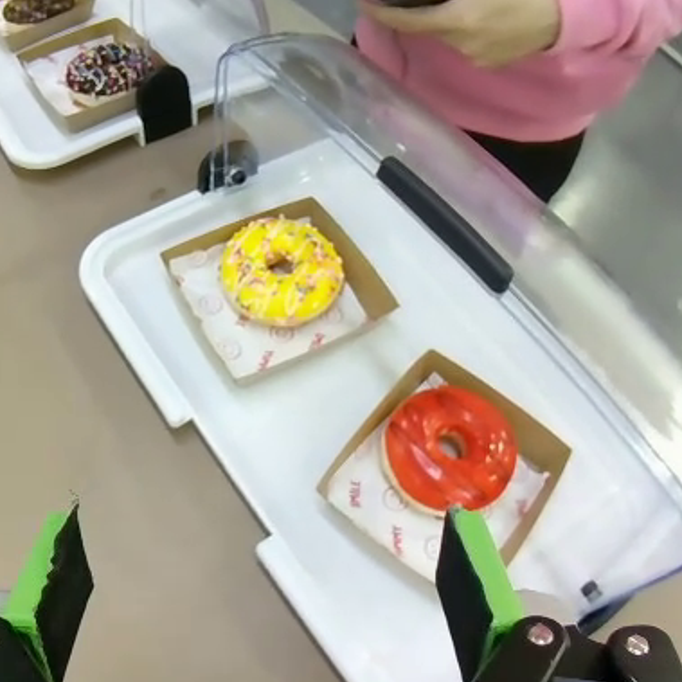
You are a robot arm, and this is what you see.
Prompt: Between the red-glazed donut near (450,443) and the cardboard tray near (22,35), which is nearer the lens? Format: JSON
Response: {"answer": "red-glazed donut"}

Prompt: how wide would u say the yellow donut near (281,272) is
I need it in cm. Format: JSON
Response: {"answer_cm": 9.3}

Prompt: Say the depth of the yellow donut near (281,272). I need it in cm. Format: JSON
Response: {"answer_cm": 52.7}

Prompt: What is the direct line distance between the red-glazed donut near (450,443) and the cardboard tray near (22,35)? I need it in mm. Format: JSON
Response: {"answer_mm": 647}

